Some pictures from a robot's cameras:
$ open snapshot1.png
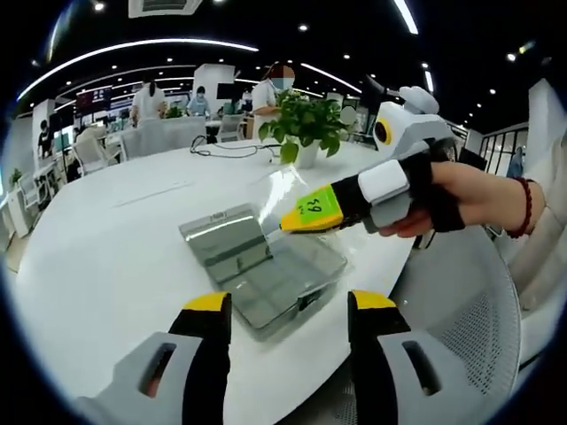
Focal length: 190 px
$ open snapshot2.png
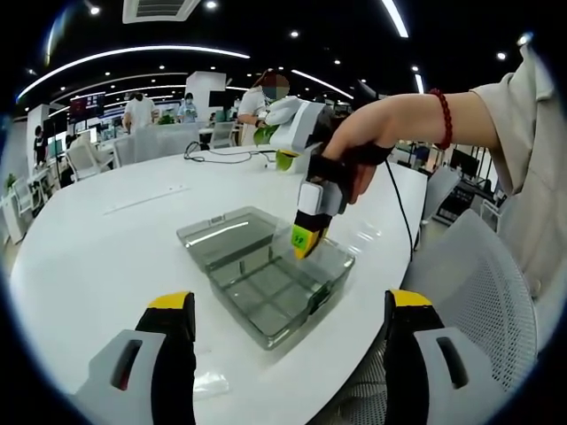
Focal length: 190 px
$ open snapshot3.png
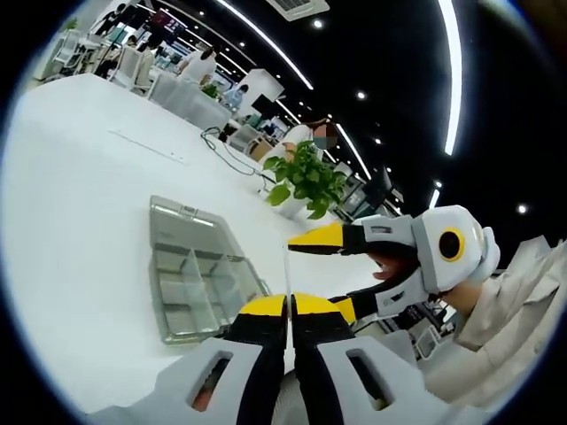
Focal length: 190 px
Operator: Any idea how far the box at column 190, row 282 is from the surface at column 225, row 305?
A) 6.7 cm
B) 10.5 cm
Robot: A
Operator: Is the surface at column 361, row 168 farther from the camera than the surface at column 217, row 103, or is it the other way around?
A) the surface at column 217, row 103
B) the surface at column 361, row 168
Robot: B
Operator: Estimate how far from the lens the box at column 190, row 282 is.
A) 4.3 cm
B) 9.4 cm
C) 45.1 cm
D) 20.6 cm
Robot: D
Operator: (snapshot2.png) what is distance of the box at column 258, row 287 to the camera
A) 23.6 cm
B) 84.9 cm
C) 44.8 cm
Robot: A
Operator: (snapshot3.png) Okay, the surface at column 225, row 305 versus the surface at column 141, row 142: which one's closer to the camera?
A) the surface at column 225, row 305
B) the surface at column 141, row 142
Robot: A
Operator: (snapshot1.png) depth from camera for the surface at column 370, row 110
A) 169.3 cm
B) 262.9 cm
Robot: A
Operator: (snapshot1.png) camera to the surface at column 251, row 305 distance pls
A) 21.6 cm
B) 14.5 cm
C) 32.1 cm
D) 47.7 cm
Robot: A
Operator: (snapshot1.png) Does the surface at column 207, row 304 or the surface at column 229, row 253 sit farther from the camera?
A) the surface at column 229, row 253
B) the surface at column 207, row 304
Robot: A
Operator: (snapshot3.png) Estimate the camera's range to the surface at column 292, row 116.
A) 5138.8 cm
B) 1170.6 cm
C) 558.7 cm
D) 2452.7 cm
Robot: C
